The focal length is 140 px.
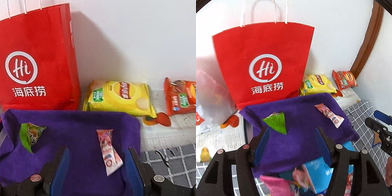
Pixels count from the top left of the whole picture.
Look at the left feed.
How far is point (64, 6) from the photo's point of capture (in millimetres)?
229

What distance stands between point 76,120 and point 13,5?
0.357 m

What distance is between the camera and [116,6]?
0.999 ft

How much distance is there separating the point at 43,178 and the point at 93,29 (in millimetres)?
356

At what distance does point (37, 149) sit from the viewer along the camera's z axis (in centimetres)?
29.3

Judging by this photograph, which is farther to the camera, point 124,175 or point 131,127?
point 131,127

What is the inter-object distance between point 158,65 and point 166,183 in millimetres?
400

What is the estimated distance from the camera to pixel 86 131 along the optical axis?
0.333 meters

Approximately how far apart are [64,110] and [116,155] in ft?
0.558

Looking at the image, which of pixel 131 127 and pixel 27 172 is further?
pixel 131 127

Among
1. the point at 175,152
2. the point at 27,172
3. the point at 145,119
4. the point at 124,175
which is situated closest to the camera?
the point at 124,175

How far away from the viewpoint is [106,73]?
16.80 inches

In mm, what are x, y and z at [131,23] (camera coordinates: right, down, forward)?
(84, -193, 333)

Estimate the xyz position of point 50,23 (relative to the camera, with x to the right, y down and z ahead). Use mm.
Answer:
(-84, -134, 225)

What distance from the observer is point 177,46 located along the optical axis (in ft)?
1.186

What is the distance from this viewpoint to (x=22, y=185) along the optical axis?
6.0 centimetres

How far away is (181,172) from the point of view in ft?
0.779
